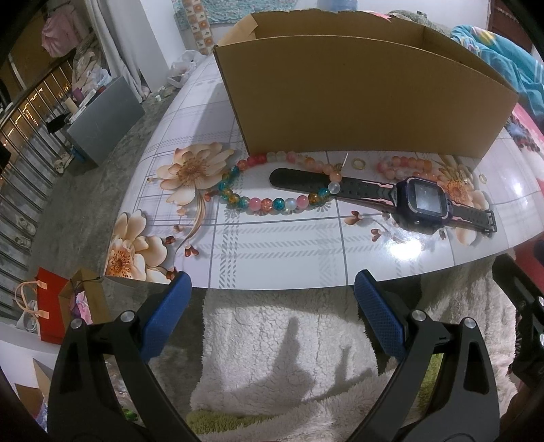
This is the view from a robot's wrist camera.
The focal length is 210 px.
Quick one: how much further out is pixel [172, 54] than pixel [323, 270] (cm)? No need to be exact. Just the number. 113
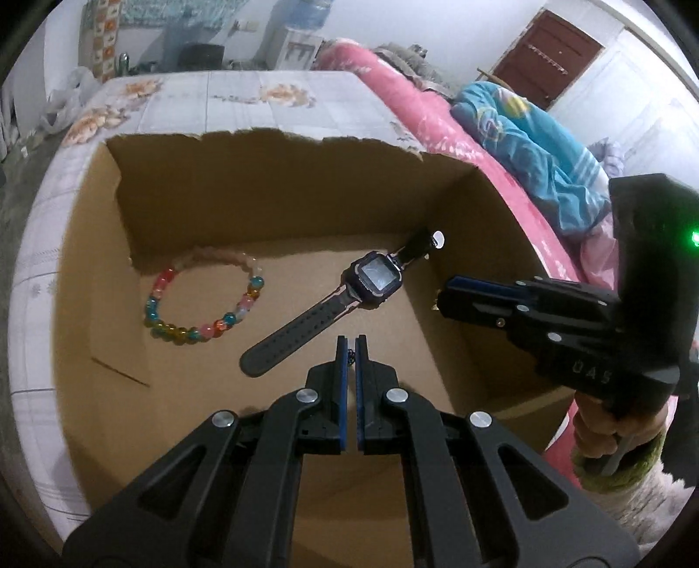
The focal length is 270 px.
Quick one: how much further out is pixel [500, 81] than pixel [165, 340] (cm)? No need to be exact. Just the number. 120
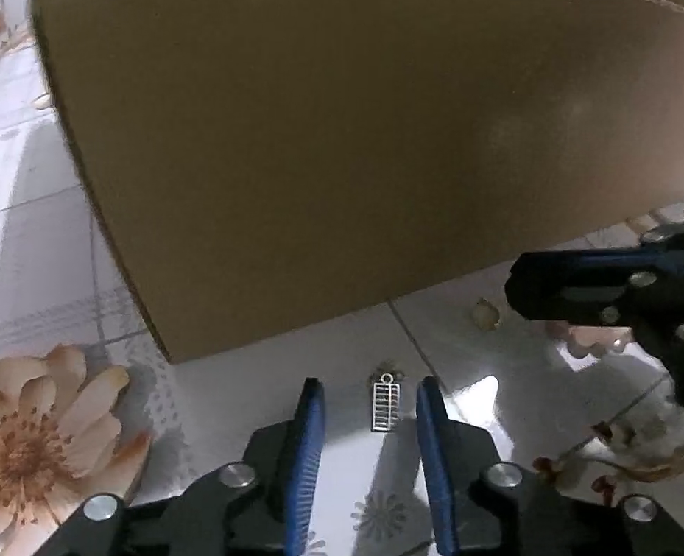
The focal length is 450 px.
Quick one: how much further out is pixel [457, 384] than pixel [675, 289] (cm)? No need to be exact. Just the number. 5
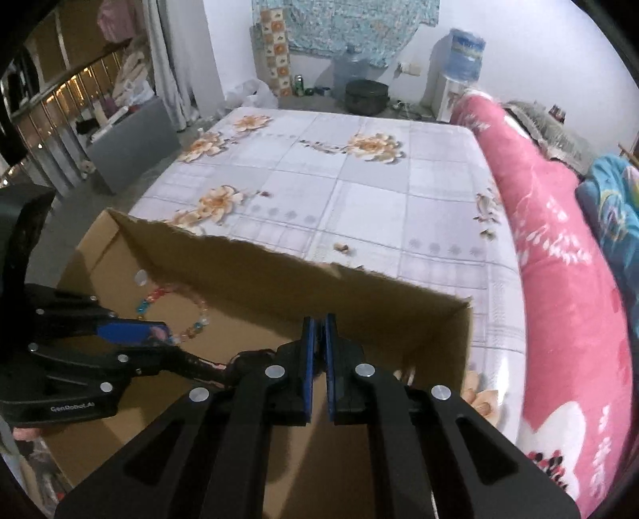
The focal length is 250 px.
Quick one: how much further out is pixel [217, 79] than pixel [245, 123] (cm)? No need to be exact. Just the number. 75
